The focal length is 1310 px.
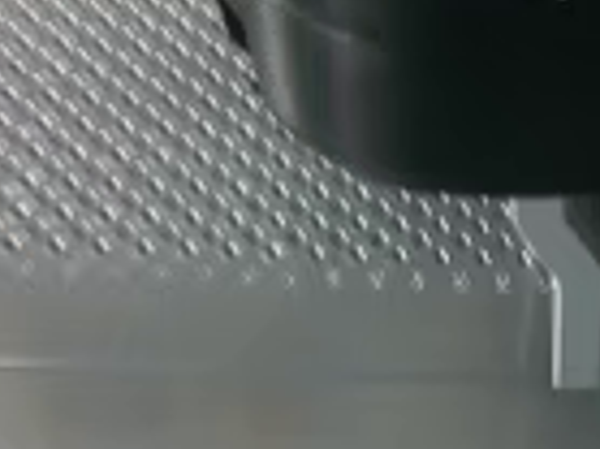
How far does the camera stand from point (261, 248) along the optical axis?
25.09 inches

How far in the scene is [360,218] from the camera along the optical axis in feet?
2.126

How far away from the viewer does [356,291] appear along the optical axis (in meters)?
0.617

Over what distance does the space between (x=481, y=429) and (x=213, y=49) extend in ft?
0.919

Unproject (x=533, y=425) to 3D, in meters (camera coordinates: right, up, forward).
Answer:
(0.101, -0.088, 0.563)

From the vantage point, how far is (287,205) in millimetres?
655

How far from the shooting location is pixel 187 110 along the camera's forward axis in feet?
2.308

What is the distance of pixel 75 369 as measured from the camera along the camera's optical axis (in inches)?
23.39

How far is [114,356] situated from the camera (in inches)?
23.49

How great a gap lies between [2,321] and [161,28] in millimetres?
209

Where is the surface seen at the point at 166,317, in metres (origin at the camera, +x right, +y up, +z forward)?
(-0.060, -0.042, 0.611)

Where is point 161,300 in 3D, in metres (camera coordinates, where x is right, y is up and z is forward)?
(-0.062, -0.035, 0.618)

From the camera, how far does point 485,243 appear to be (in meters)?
0.634

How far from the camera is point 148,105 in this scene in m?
0.706

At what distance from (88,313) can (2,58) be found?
0.183 meters
